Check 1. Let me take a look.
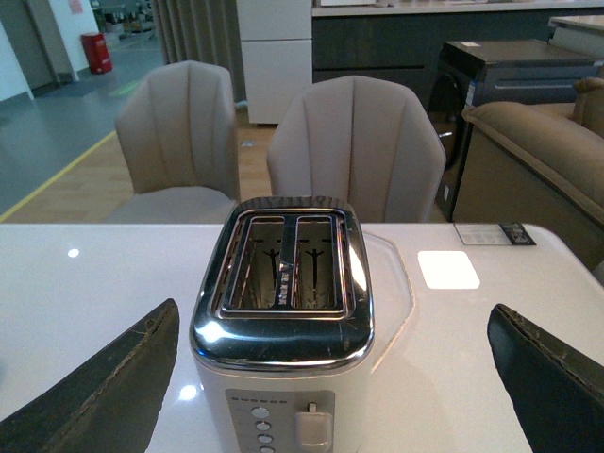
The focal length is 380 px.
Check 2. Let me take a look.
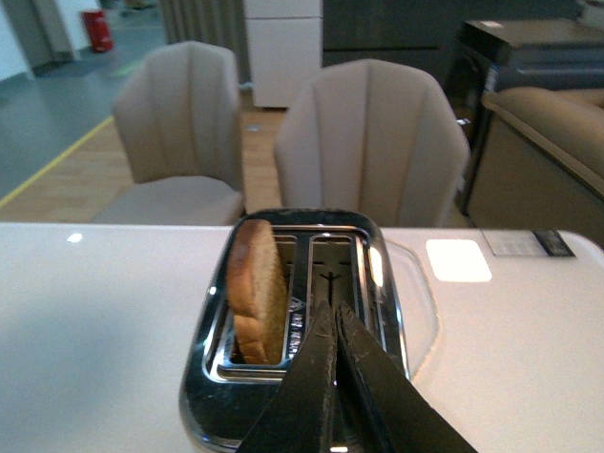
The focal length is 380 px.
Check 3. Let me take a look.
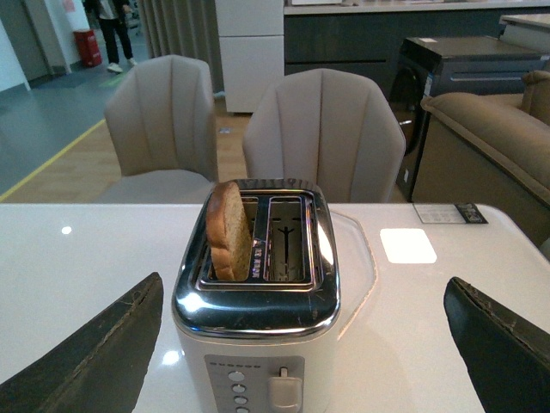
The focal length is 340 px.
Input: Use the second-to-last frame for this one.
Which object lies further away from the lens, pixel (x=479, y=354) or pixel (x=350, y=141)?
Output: Pixel (x=350, y=141).
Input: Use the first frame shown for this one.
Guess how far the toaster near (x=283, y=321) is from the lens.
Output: About 297 mm.
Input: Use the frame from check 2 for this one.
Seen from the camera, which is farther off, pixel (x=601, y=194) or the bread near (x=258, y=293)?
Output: Pixel (x=601, y=194).
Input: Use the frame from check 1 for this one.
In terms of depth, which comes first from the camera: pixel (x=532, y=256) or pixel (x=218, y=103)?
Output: Pixel (x=532, y=256).
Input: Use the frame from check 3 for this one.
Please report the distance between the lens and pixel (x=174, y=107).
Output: About 1349 mm.
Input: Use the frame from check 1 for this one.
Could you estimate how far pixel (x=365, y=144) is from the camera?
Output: About 1103 mm.
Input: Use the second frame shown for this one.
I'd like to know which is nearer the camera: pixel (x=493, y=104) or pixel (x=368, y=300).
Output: Pixel (x=368, y=300).
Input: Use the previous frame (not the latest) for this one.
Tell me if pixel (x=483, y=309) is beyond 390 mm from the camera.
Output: Yes.
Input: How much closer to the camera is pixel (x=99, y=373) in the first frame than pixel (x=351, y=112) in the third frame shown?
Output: 999 mm.
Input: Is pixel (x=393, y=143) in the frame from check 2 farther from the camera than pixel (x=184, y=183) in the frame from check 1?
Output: No.
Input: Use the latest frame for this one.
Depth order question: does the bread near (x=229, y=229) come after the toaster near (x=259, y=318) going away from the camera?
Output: Yes.
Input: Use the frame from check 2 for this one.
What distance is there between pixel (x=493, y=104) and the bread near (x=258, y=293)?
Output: About 1690 mm.
